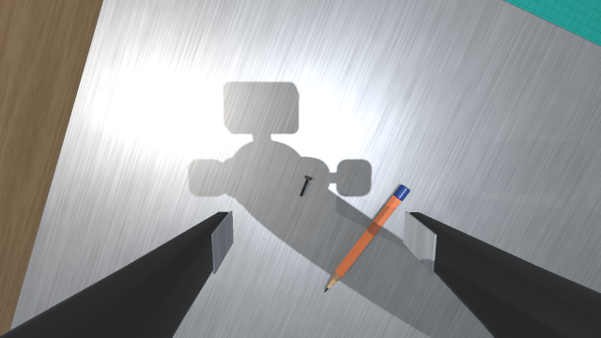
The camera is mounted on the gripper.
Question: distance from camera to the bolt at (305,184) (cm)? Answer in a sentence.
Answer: It's roughly 26.0 centimeters from the lens.

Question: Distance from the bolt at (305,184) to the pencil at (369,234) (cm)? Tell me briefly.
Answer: Roughly 7.9 centimeters in a straight line.

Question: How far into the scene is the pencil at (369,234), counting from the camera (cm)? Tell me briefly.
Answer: Estimated at 26.3 centimeters.

